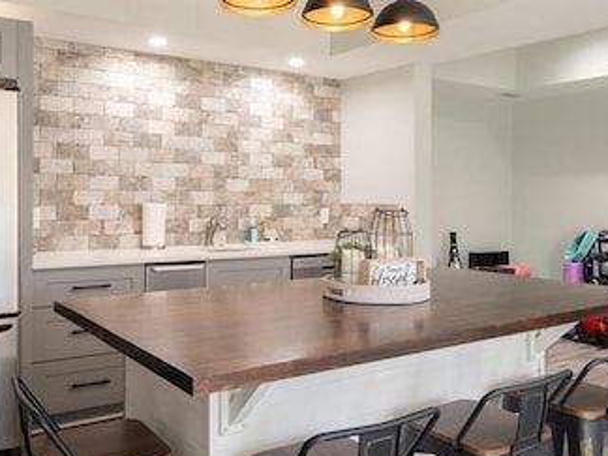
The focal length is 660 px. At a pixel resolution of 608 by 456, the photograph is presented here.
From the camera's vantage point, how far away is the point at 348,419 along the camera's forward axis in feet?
6.78

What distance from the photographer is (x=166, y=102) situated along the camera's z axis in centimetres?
496

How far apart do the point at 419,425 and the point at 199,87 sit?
3.74 meters

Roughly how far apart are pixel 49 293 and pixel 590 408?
111 inches

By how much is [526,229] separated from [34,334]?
585 centimetres

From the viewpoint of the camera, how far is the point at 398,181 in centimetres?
551

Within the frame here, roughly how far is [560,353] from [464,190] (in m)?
2.23

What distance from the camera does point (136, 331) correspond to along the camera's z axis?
1815 millimetres

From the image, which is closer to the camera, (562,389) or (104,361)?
(562,389)

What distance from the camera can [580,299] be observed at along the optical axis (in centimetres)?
245

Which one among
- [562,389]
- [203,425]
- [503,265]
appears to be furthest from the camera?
[503,265]

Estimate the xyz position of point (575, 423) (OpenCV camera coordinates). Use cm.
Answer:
(87, 63, 217)

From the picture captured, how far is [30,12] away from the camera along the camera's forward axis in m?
3.86

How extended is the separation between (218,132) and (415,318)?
346 cm

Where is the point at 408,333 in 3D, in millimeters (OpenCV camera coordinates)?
(285, 293, 1843)

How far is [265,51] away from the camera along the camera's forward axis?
490cm

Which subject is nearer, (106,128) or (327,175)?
(106,128)

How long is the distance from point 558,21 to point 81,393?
11.8 ft

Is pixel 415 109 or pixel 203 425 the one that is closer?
pixel 203 425

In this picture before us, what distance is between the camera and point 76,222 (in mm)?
4524

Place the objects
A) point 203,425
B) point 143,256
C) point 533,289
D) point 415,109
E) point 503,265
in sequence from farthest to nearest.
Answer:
point 503,265 > point 415,109 > point 143,256 > point 533,289 > point 203,425

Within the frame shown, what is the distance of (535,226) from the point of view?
7.71m

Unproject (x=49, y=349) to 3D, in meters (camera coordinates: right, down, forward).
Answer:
(-1.46, 0.70, 3.68)
